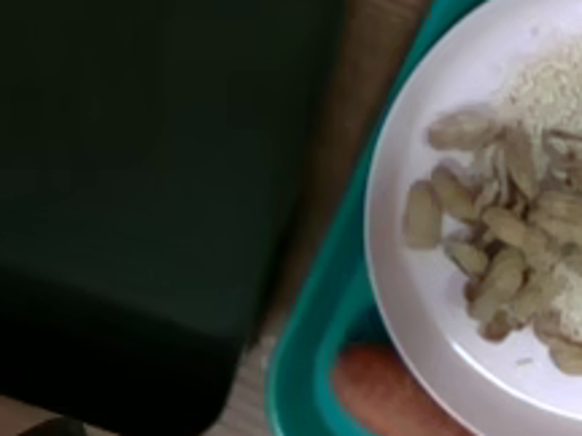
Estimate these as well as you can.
Input: Less than 60 centimeters from the camera: is that where the spot at (521, 181) is?
(a) Yes
(b) No
Output: (a)
Input: What's the depth to the spot at (109, 165)?
(a) 62 centimeters
(b) 109 centimeters
(c) 35 centimeters
(d) 191 centimeters
Output: (c)
Input: Estimate the true distance between the spot at (109, 165) and the spot at (351, 84).
(a) 10 centimeters
(b) 5 centimeters
(c) 19 centimeters
(d) 38 centimeters
Output: (a)
